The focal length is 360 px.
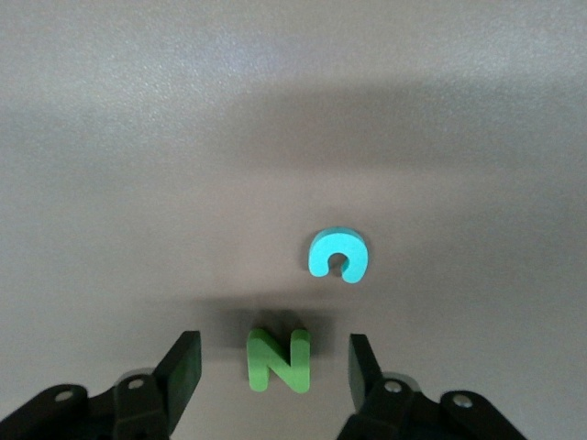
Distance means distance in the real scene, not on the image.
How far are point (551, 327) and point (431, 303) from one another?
60 millimetres

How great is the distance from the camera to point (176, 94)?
13.7 centimetres

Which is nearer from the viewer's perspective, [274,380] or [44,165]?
[44,165]

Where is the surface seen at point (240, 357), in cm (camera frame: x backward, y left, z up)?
(-17.6, 2.8, -6.7)

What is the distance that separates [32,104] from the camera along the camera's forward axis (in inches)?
5.47

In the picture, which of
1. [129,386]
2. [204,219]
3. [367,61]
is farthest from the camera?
[204,219]

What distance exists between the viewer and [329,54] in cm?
13.1

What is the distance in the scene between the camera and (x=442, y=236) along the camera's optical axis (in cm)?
15.3

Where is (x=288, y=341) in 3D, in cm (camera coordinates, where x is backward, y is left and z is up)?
(-17.3, 0.4, -5.7)

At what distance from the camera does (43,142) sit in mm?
144

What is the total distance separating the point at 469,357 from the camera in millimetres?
174

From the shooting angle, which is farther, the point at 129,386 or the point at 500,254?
the point at 500,254

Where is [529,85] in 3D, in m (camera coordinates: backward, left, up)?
(-0.133, -0.088, 0.052)

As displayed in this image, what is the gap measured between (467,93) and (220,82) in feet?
0.310

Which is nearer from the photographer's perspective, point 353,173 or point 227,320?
point 353,173

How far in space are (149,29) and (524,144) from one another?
0.151 m

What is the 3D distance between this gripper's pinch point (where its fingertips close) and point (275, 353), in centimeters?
0.2

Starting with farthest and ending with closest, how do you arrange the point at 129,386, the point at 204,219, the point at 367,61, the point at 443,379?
the point at 443,379
the point at 204,219
the point at 367,61
the point at 129,386

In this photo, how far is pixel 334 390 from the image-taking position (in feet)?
0.596

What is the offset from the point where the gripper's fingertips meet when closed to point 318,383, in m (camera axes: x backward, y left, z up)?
(-0.016, -0.022, -0.019)

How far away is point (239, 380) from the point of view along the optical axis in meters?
0.181

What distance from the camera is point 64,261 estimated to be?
16.1 centimetres

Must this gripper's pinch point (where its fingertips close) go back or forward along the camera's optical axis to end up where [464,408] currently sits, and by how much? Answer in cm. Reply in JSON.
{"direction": "back", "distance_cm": 6.4}

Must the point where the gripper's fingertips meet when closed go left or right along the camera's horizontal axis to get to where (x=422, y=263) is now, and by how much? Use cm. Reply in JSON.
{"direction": "right", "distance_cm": 6.6}

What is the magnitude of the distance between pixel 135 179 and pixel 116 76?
0.131ft

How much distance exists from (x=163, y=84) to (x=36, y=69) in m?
0.049

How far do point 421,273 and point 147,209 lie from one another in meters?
0.124
